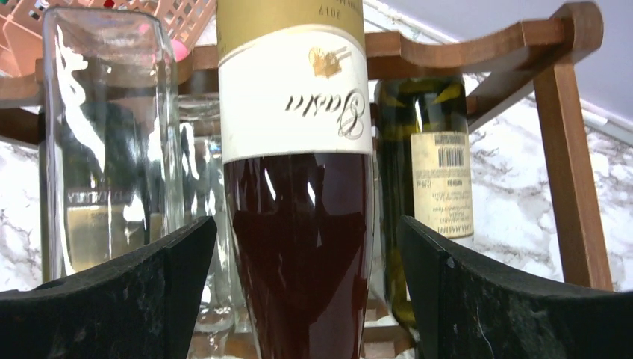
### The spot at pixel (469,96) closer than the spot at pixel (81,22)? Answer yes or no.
No

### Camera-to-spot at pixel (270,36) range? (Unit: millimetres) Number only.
131

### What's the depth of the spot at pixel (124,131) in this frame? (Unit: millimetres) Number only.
159

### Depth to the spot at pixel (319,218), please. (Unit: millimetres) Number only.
133

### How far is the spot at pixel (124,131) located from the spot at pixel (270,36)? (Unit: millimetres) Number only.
88

